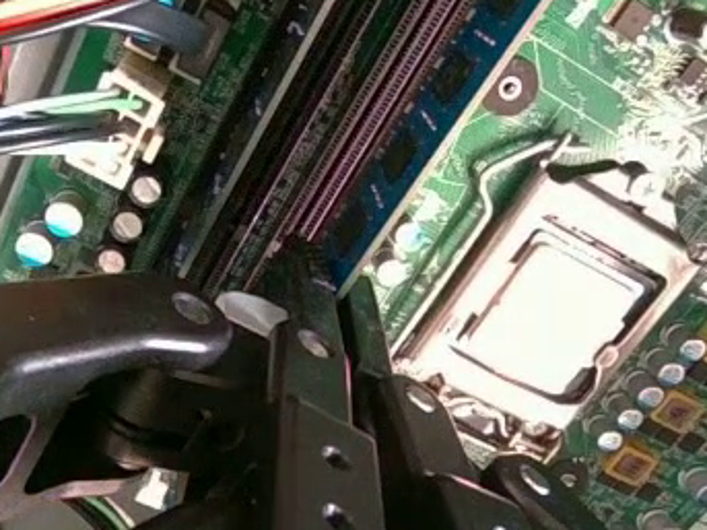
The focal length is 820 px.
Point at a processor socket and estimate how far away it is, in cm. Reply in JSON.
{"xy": [571, 279], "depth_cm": 18.2}
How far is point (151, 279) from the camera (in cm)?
11.9
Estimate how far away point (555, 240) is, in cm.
17.8
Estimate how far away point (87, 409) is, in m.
0.111
